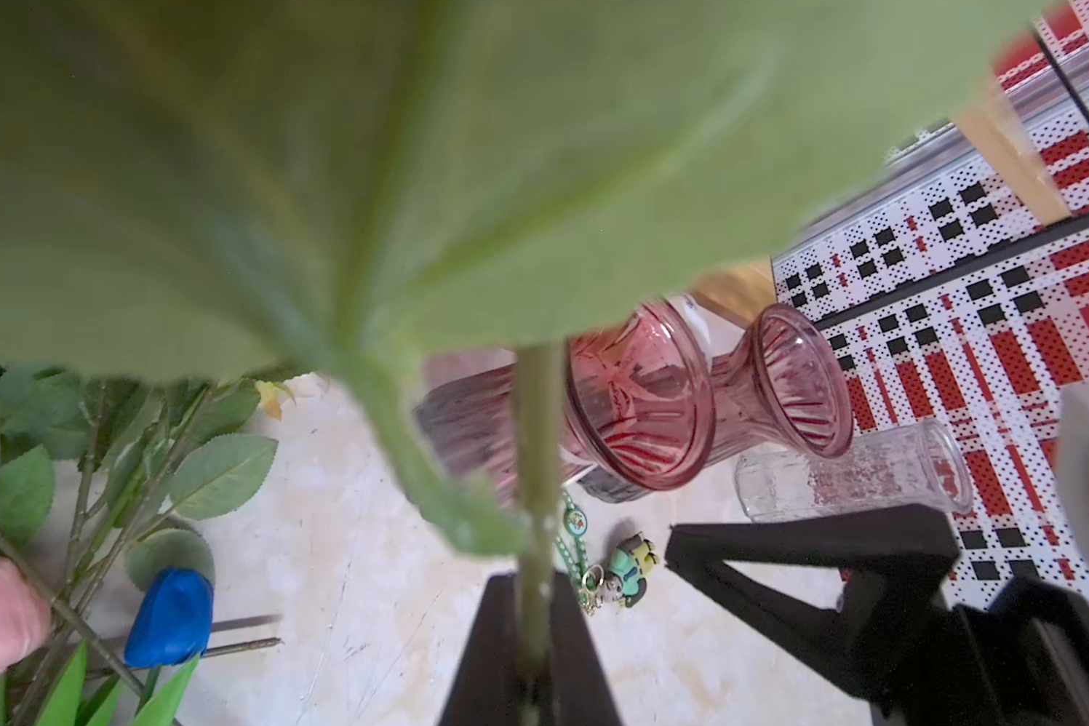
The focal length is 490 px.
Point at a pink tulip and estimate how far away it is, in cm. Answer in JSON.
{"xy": [1, 625], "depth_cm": 20.9}
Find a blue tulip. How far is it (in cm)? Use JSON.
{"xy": [170, 631], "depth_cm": 23.9}
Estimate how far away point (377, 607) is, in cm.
32.9
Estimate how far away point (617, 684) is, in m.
0.402
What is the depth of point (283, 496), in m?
0.322
